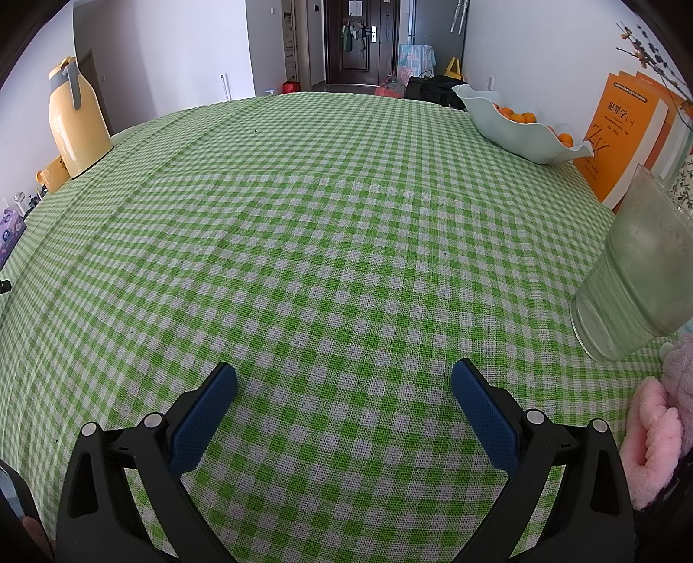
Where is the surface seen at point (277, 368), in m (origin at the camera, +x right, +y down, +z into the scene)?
(-0.032, 0.038, 0.119)

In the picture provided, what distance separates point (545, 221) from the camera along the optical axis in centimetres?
19.0

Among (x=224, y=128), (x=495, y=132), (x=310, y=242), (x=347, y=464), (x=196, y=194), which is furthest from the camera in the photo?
(x=224, y=128)

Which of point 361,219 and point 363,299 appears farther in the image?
point 361,219

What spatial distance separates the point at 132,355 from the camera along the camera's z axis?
0.118 meters

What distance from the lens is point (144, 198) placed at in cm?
21.5

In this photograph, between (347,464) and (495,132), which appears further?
(495,132)

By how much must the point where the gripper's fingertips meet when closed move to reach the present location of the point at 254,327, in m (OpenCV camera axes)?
(-0.048, -0.017, 0.003)

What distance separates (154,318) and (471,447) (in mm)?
187

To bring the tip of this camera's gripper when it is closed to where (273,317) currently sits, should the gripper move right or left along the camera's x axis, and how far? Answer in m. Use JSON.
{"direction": "left", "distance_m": 0.039}

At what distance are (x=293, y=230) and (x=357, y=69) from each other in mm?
4078

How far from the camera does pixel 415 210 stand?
7.39 inches

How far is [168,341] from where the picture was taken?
12.5 centimetres

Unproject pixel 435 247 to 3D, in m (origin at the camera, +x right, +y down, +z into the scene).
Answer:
(0.058, -0.026, 0.164)

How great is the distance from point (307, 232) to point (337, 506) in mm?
157

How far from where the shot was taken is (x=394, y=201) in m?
0.193

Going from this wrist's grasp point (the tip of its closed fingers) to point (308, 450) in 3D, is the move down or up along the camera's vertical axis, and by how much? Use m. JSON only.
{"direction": "down", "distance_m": 0.032}

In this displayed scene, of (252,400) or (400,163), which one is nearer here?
(252,400)

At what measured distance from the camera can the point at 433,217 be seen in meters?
0.183

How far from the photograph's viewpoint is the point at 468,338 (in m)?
0.127

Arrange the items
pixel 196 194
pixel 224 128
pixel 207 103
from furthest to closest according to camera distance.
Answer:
pixel 207 103
pixel 224 128
pixel 196 194

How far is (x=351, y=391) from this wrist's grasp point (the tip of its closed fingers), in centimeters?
1.9

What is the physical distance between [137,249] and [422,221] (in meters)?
0.228

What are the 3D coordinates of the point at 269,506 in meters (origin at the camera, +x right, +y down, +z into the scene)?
(-0.032, 0.091, 0.081)

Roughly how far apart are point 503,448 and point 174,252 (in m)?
0.218

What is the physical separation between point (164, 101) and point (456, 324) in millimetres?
3322

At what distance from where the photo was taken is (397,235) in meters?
0.171
